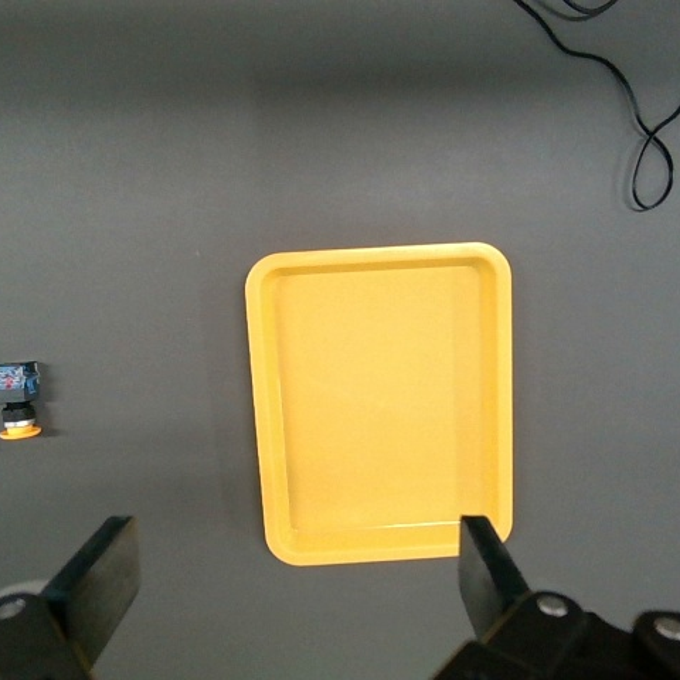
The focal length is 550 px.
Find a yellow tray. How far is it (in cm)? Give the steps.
Pixel: (381, 346)
Opposite edges: (376, 247), (393, 559)
Apparent size = √((393 - 376)² + (559 - 247)²) = 312 px
Actual size ≈ 33.3 cm
Depth = focal length × actual size / apparent size = 550 × 33.3 / 312 = 58.7 cm
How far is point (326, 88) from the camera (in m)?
0.55
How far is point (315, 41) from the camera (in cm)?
53.8
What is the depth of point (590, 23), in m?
0.54
